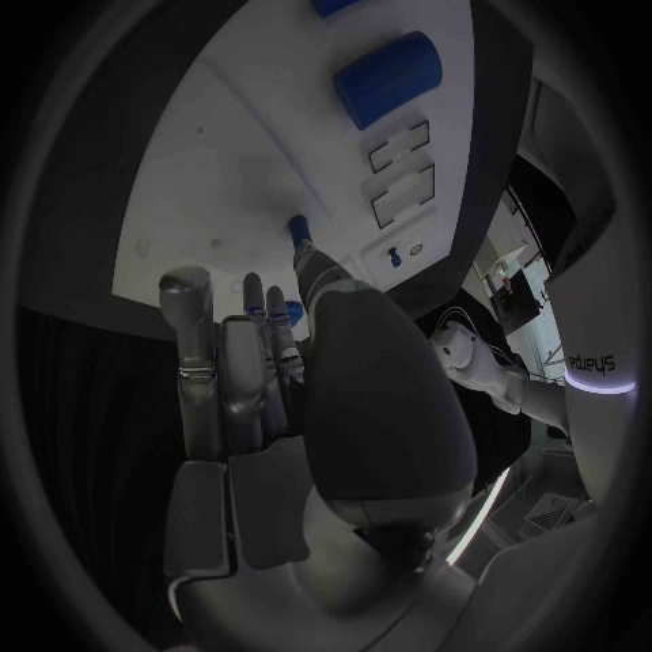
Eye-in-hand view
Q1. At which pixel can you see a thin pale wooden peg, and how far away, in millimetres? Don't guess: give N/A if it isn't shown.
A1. N/A

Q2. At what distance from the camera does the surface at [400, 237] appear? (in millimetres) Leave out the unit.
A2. 216

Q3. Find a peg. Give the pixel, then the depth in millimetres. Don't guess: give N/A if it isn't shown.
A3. [298, 227], 142 millimeters

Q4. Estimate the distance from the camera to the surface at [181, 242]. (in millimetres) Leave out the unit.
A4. 118

